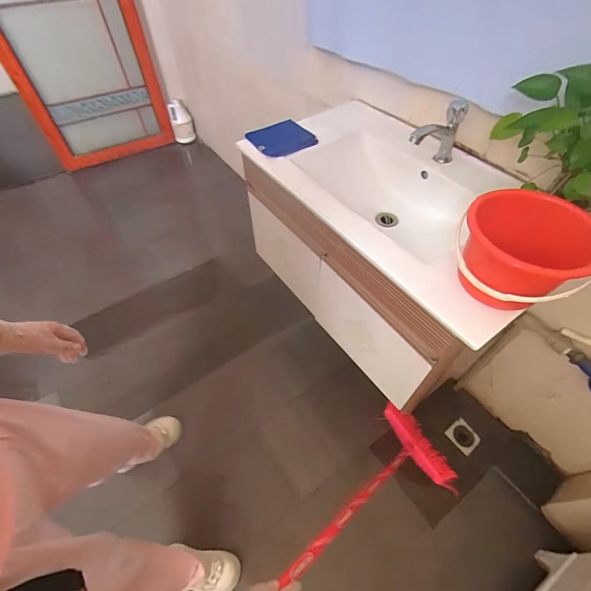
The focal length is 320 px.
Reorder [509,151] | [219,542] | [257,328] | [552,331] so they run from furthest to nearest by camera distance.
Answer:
[257,328]
[219,542]
[552,331]
[509,151]

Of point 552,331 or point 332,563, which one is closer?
point 552,331

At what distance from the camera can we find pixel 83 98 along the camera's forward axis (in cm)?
211.3

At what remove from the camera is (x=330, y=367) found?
4.774 feet

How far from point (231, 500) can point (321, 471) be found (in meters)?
0.352

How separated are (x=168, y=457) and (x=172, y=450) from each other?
0.025 m

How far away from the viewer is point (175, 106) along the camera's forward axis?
2.446 metres

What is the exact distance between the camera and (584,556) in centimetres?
84.8

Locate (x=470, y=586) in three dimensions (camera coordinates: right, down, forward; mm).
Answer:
(517, 861, 957)

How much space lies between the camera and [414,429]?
3.844 ft

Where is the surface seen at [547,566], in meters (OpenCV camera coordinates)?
(0.731, 0.787, 0.938)

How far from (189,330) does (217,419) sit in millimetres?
1077

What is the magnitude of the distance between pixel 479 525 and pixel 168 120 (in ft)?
9.669

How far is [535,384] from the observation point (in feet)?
3.311

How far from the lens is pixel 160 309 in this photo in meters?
2.331

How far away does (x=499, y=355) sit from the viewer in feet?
3.441

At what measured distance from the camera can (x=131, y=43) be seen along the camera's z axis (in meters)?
2.161

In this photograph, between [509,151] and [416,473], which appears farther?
[416,473]

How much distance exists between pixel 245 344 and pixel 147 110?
183.0 cm

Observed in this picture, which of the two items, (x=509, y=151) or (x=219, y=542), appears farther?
(x=219, y=542)

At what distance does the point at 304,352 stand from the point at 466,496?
0.805m

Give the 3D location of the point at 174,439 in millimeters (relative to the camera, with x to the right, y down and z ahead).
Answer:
(-450, 534, 1198)

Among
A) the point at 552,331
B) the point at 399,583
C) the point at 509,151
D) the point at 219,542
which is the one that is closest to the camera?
the point at 509,151
